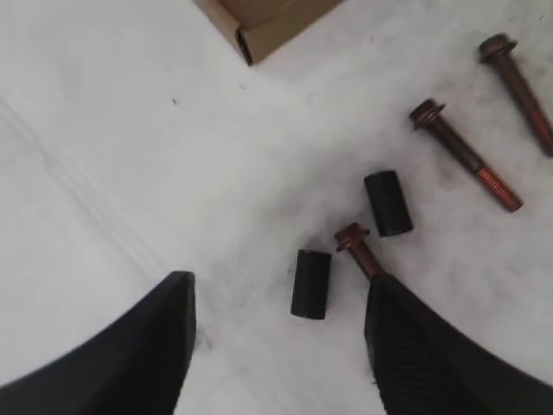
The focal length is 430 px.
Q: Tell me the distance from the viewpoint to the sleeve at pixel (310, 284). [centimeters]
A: 22.1 cm.
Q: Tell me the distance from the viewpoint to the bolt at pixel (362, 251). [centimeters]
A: 22.2 cm.
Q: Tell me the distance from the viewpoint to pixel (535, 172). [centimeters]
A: 23.4 cm.
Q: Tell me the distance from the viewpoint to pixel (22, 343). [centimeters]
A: 24.3 cm.
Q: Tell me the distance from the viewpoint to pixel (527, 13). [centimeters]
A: 25.7 cm.
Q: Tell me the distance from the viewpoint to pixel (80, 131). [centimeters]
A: 26.9 cm.
